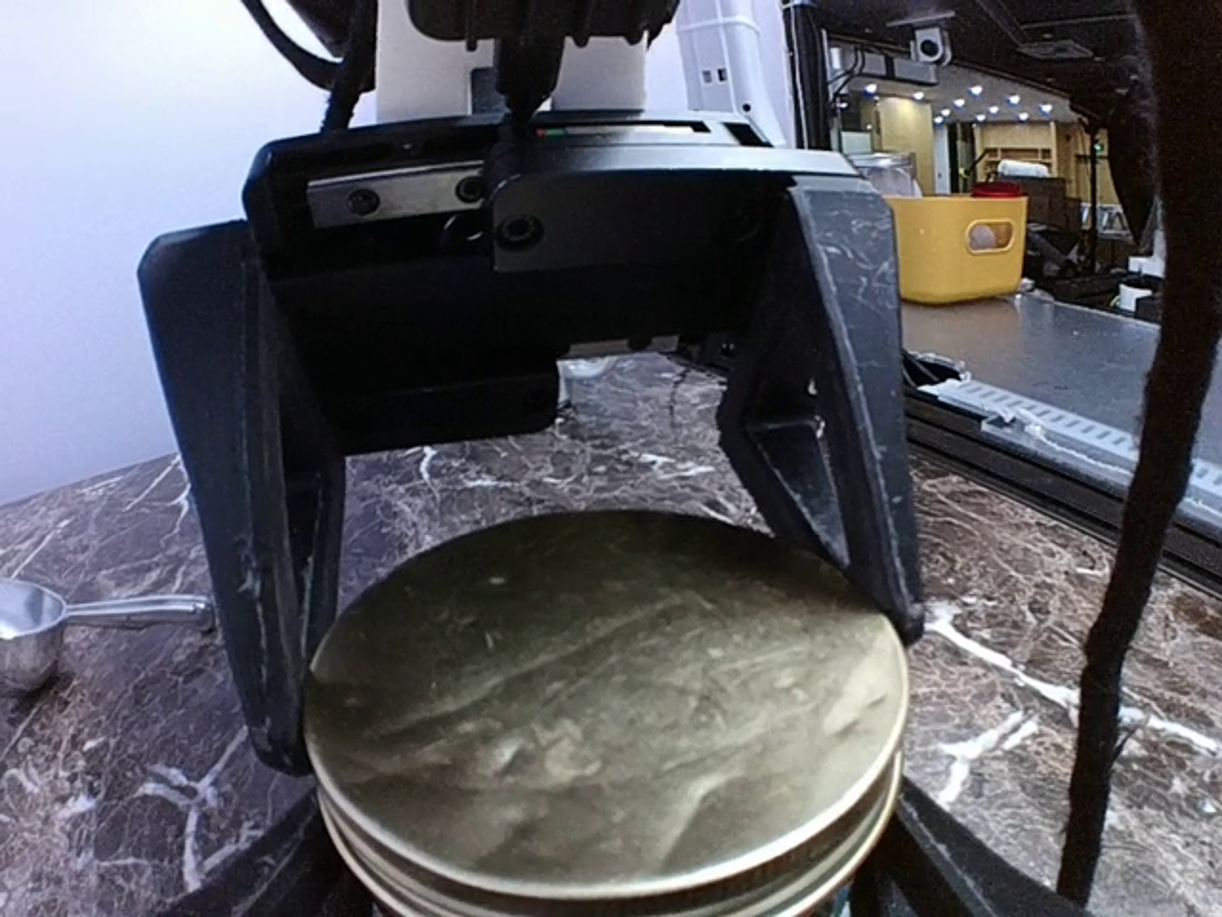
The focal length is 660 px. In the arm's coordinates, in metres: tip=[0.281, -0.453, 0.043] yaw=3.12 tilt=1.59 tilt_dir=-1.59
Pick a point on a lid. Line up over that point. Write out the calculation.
Lid: pixel (579, 705)
Going straight down, the gripper lands at: (611, 809)
Error right in the image ~ -0.002 m
Error up in the image ~ -0.006 m, after correcting for the viewing angle (in raw pixels, the point is above the landing spot)
Image right, in the arm's axes = (cos(yaw), sin(yaw)) = (cos(3.12), sin(3.12)) = (-1.000, 0.022)
Image up, in the arm's axes = (-sin(yaw), cos(yaw)) = (-0.022, -1.000)
Move = error right * image right + error up * image up = -0.002 * (-1.000, 0.022) + (-0.006) * (-0.022, -1.000) = (0.002, 0.006) m
Goal = tip + move = (0.281, -0.453) + (0.002, 0.006) = (0.283, -0.447) m
Distance to move = sqrt(0.002**2 + 0.006**2) = 0.006 m
Already lined up (within 0.02 m)? 0.006 < 0.02, so yes
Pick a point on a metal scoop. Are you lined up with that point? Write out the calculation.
Metal scoop: pixel (35, 616)
Going straight down, the gripper lands at: (611, 809)
Error right in the image ~ -0.238 m
Error up in the image ~ 0.091 m
Image right, in the arm's axes = (cos(yaw), sin(yaw)) = (cos(3.12), sin(3.12)) = (-1.000, 0.022)
Image up, in the arm's axes = (-sin(yaw), cos(yaw)) = (-0.022, -1.000)
Move = error right * image right + error up * image up = -0.238 * (-1.000, 0.022) + 0.091 * (-0.022, -1.000) = (0.236, -0.096) m
Goal = tip + move = (0.281, -0.453) + (0.236, -0.096) = (0.517, -0.549) m
Distance to move = sqrt(0.236**2 + (-0.096)**2) = 0.255 m
Lined up (within 0.02 m)? 0.255 >= 0.02, so no
